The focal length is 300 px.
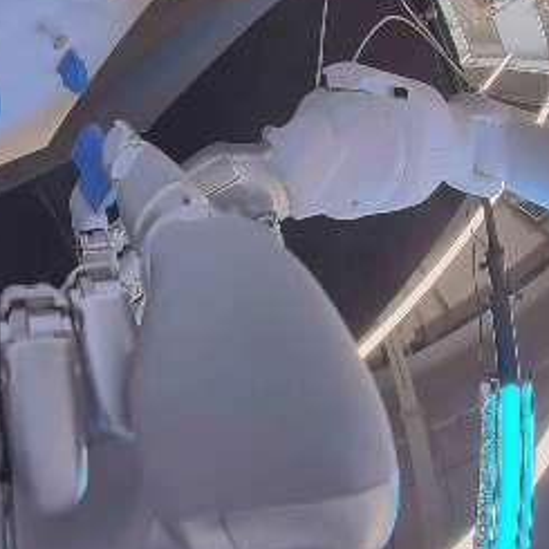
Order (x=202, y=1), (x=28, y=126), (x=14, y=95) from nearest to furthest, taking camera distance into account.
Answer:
(x=14, y=95)
(x=28, y=126)
(x=202, y=1)

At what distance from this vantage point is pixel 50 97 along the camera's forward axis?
189mm

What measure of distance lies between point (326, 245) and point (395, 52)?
0.558 meters

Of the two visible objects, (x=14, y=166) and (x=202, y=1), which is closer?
(x=14, y=166)

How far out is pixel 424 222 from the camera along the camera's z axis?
4.236 feet

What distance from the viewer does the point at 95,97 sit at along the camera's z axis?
26.9 cm

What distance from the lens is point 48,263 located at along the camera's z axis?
66.9 cm

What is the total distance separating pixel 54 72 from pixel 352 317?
4.061ft

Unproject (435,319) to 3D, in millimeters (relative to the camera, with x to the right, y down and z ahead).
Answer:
(1748, 383, 3140)

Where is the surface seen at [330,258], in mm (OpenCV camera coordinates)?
(205, -44, 1123)

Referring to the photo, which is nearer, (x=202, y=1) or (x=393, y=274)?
(x=202, y=1)

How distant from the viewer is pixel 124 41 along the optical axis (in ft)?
0.727

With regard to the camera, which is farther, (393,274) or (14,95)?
(393,274)

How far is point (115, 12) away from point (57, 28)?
0.058 m

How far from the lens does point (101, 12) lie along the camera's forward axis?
15.8 cm

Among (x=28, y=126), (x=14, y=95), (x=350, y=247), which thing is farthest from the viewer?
(x=350, y=247)

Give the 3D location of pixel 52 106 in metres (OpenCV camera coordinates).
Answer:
(-0.193, -0.126, 0.205)

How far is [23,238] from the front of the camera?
0.615 metres

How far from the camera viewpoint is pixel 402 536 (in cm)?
221.8

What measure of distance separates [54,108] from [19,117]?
50 millimetres

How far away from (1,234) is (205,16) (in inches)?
26.91

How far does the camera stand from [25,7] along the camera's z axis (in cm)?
9.5

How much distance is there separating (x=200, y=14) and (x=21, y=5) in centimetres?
26.7
